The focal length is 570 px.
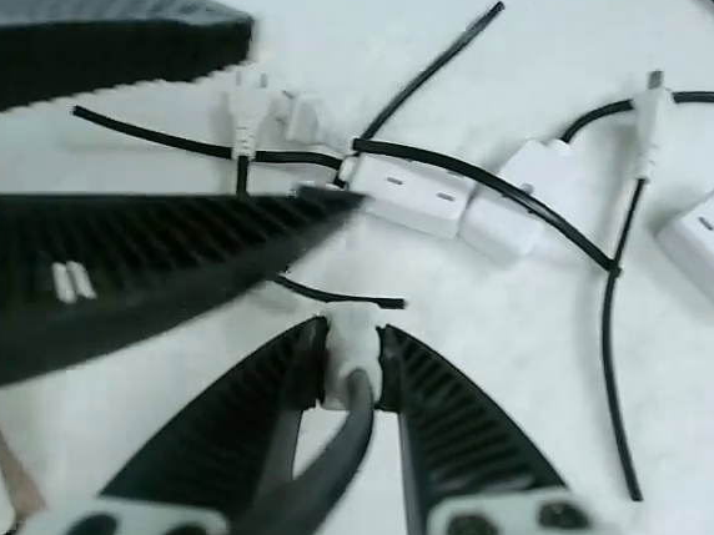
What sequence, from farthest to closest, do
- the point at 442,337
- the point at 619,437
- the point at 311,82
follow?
the point at 311,82 > the point at 442,337 > the point at 619,437

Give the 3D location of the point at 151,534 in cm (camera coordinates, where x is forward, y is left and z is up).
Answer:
(7.1, 2.6, -3.3)

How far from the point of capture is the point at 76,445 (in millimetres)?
228

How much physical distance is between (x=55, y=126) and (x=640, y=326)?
0.991 feet

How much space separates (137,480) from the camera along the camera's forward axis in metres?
0.083

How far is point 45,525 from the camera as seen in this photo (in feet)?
0.238

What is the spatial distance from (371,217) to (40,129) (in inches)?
7.53

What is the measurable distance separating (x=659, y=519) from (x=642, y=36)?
8.71 inches

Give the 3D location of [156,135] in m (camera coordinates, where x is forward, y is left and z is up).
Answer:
(0.272, 0.096, 0.063)

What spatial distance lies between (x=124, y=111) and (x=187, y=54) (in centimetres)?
21.9

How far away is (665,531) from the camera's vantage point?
19.7cm

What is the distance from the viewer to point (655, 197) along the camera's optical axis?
24.5 centimetres

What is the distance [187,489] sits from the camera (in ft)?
0.269

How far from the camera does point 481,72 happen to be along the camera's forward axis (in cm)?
28.1

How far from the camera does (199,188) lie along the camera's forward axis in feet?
0.914

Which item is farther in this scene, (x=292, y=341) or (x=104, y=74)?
(x=292, y=341)

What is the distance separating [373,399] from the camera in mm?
118

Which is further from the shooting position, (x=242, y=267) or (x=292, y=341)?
(x=292, y=341)

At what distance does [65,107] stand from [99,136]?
31 mm

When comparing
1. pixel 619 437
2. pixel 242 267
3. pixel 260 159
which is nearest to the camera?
pixel 242 267

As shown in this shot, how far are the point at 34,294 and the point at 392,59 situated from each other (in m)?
0.244

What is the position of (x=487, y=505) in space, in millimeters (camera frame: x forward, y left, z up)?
(79, -18, -33)

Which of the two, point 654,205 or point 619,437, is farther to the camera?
point 654,205
